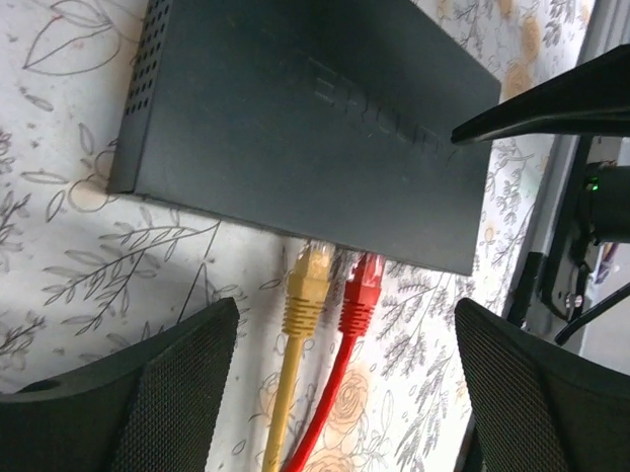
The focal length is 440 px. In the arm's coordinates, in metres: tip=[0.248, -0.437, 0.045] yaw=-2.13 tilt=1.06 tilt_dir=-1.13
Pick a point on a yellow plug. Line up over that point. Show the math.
Yellow plug: at (310, 273)
Spot straight below the gripper: (319, 297)
Offset right in the picture ≈ -0.004 m
Offset up in the picture ≈ 0.009 m
Picture right, in the arm's axes = (cos(yaw), sin(yaw)) = (cos(-2.13), sin(-2.13)) = (-0.531, -0.848)
Picture up, in the arm's axes = (-sin(yaw), cos(yaw)) = (0.848, -0.531)
Move = offset right × picture right + offset up × picture up = -0.004 × (-0.531, -0.848) + 0.009 × (0.848, -0.531) = (0.010, -0.001) m
Target = tip + move = (0.248, -0.437) + (0.010, -0.001) = (0.258, -0.438) m
Distance to move = √(0.010² + (-0.001)²) = 0.010 m
Lined up to begin with (within 0.02 m)? 0.010 < 0.02, so yes
